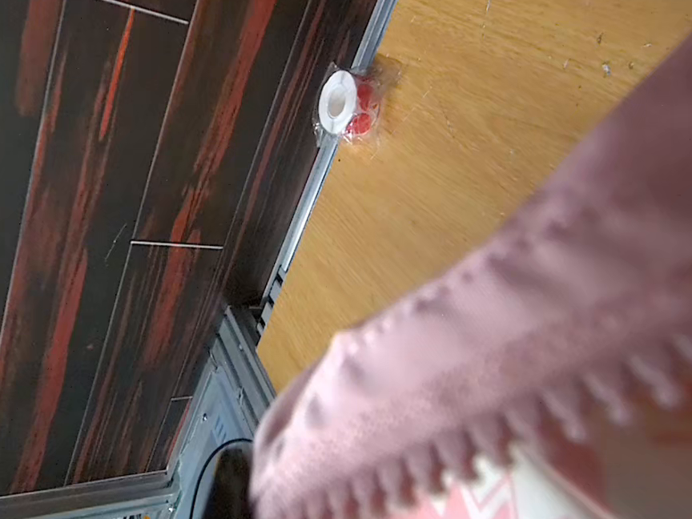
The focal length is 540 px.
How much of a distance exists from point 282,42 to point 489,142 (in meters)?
0.237

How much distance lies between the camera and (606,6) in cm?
33.6

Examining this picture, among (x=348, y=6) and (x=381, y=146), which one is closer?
(x=381, y=146)

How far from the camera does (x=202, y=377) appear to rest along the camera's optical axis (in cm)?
72.8

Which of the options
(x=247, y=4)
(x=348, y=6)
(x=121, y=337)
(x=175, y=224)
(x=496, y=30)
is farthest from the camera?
(x=121, y=337)

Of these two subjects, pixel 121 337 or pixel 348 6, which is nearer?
pixel 348 6

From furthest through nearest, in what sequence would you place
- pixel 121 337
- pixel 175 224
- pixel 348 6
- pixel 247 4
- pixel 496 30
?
pixel 121 337
pixel 175 224
pixel 348 6
pixel 247 4
pixel 496 30

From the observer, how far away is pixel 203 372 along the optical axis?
723 millimetres

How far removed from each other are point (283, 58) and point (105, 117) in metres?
0.187

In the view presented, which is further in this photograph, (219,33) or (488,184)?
(219,33)

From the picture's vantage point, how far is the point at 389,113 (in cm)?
47.3

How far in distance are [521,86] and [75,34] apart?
352 millimetres

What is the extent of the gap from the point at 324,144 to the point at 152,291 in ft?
0.835

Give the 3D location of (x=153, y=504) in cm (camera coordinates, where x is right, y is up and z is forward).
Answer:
(-27.4, -31.6, 77.4)

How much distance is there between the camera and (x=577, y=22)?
1.148 ft

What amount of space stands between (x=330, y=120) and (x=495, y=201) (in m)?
0.171

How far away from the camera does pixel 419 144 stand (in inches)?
17.59

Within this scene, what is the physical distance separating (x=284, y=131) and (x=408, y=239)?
207mm

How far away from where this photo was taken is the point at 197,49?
0.472 metres

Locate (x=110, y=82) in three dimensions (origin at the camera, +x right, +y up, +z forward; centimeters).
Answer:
(-21.4, 15.0, 44.6)

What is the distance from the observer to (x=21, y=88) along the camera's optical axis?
15.96 inches

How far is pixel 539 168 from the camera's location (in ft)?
1.215

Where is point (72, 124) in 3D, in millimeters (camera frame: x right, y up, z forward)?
(-250, 114, 448)
